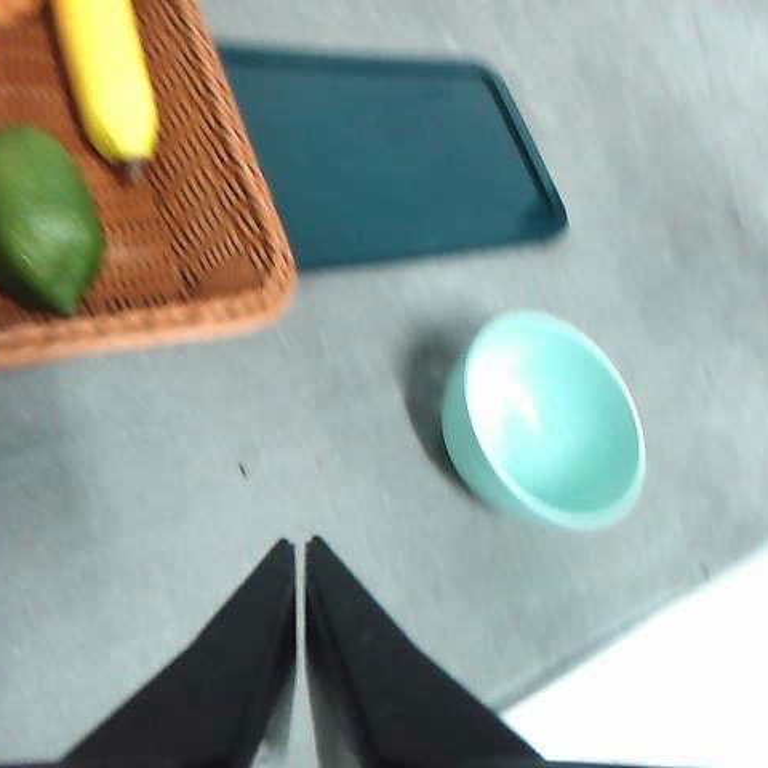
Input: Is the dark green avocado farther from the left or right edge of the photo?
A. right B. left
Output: A
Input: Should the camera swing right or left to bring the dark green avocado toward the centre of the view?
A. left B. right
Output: A
